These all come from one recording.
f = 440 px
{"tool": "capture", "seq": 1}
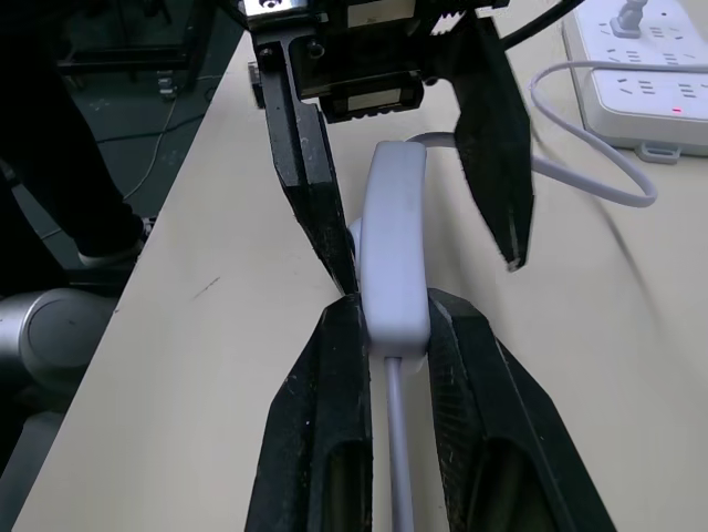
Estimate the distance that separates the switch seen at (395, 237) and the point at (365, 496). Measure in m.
Taking depth into account, the switch seen at (395, 237) and the point at (365, 496) are 0.049 m apart.
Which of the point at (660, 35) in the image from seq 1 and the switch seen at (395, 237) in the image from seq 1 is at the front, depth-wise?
Out of the point at (660, 35) in the image from seq 1 and the switch seen at (395, 237) in the image from seq 1, closest to the camera is the switch seen at (395, 237) in the image from seq 1.
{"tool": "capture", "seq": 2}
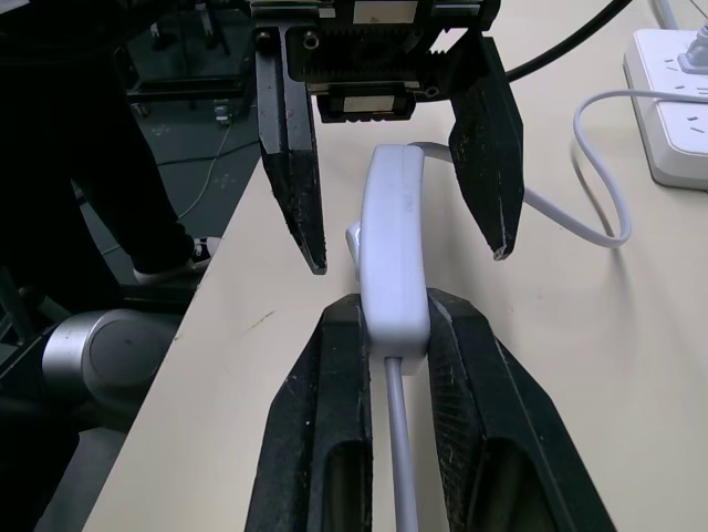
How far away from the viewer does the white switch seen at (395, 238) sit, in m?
Looking through the camera, the white switch seen at (395, 238) is about 0.093 m away.
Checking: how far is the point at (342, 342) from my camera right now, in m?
From the viewpoint of this photo, the point at (342, 342) is 0.075 m away.
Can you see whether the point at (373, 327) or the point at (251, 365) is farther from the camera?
Ranking the point at (373, 327) and the point at (251, 365) by depth, the farther comes out as the point at (251, 365).
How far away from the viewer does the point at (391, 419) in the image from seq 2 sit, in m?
Relative to the camera, the point at (391, 419) in the image from seq 2 sits at a depth of 0.083 m.
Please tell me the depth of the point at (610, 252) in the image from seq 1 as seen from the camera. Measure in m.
Measured from the camera, the point at (610, 252) in the image from seq 1 is 0.235 m away.
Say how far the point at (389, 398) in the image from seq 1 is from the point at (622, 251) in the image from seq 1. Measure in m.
The direct distance between the point at (389, 398) in the image from seq 1 and the point at (622, 251) in the image from seq 1 works out to 0.209 m.
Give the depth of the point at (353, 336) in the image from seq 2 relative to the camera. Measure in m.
The photo places the point at (353, 336) in the image from seq 2 at a depth of 0.076 m.
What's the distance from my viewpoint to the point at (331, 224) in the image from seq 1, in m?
The camera's distance to the point at (331, 224) in the image from seq 1 comes out to 0.116 m.
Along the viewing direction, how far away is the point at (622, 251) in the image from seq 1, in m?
The depth of the point at (622, 251) in the image from seq 1 is 0.236 m.
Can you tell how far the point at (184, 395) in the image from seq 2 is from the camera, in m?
The distance between the lens and the point at (184, 395) in the image from seq 2 is 0.202 m.
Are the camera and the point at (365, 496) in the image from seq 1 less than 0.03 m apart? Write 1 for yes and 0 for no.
0
